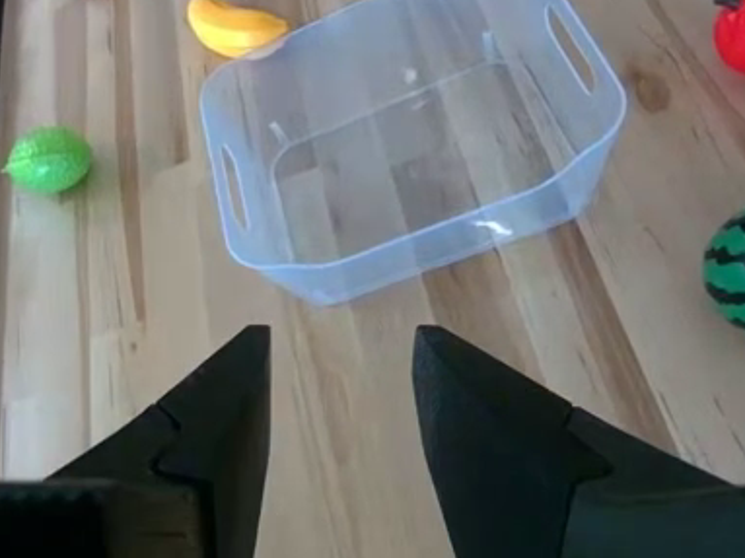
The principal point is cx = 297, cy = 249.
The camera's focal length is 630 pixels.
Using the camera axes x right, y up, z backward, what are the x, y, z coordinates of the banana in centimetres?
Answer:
-4.6, 16.0, -45.9
